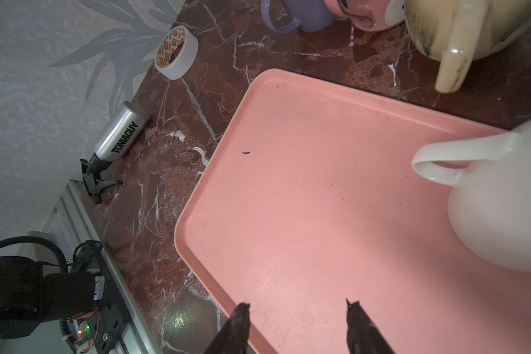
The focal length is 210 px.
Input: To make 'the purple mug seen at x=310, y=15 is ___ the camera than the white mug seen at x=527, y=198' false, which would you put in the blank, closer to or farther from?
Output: closer to
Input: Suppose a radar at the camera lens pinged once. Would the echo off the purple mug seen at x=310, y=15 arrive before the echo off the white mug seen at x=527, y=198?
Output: no
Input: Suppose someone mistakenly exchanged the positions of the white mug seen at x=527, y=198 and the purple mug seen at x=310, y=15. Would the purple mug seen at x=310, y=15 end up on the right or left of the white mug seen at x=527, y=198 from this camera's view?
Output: right
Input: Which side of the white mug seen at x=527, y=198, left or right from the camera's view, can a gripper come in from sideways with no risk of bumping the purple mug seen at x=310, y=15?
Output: right
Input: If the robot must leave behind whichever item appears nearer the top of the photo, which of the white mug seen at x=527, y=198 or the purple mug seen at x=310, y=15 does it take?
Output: the white mug
